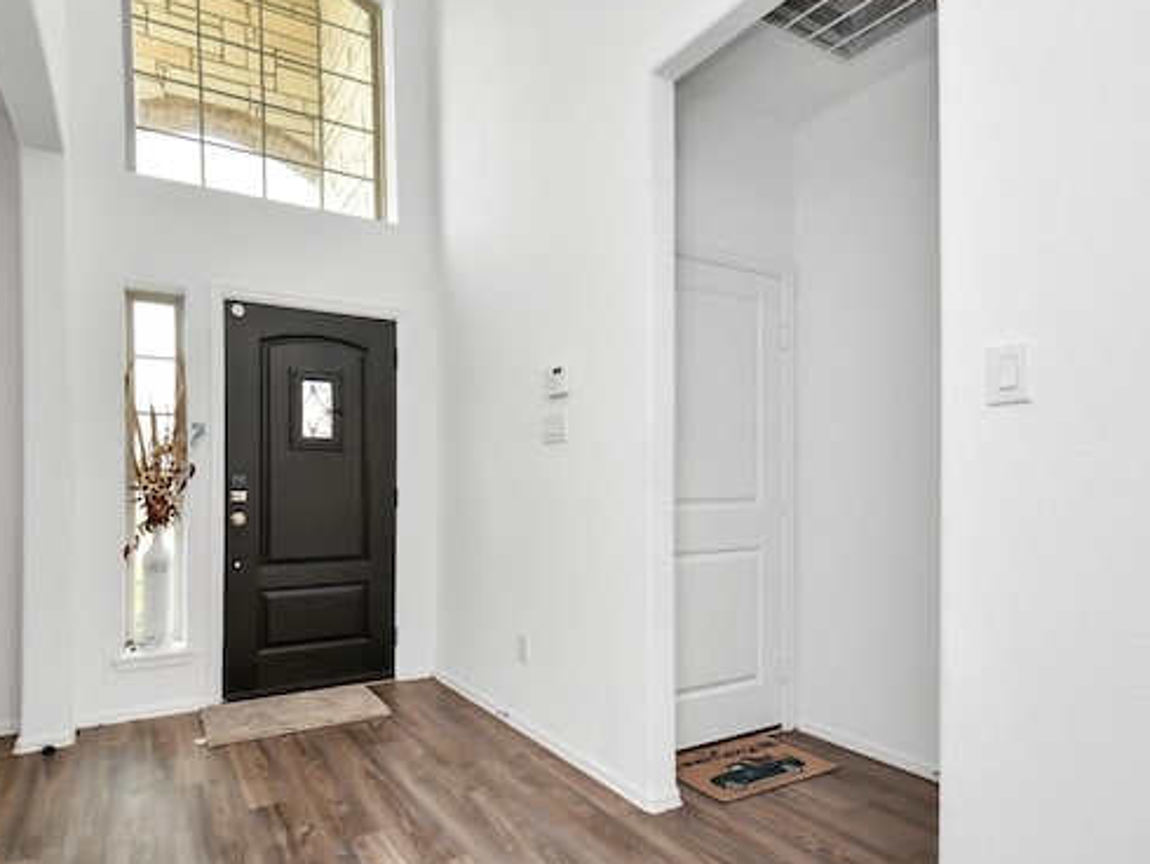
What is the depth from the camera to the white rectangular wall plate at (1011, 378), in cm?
140.8
